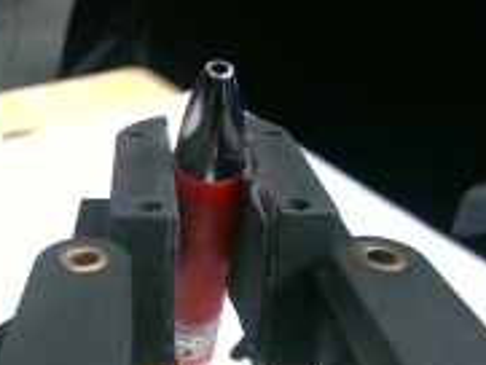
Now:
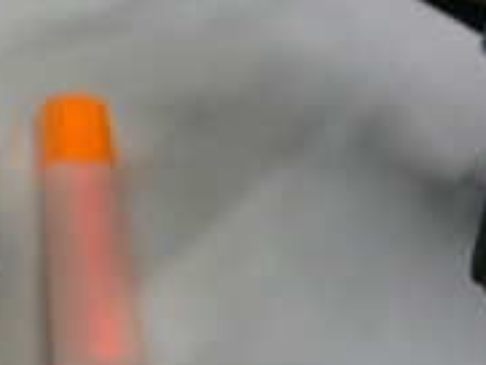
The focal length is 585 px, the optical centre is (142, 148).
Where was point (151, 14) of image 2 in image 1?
hidden
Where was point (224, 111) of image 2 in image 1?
out of view
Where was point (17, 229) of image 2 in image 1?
out of view
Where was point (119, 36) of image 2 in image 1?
hidden
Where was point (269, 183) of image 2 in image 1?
out of view
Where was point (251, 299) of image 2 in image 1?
out of view
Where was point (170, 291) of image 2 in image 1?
out of view
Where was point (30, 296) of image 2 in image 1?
out of view
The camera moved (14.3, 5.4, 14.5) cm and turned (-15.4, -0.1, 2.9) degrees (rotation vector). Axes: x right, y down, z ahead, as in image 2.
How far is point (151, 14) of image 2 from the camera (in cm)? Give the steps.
In image 1: hidden, so can't triangulate
Estimated depth ~ 31.3 cm
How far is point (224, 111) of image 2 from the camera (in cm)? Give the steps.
In image 1: out of view, so can't triangulate
Estimated depth ~ 27.2 cm
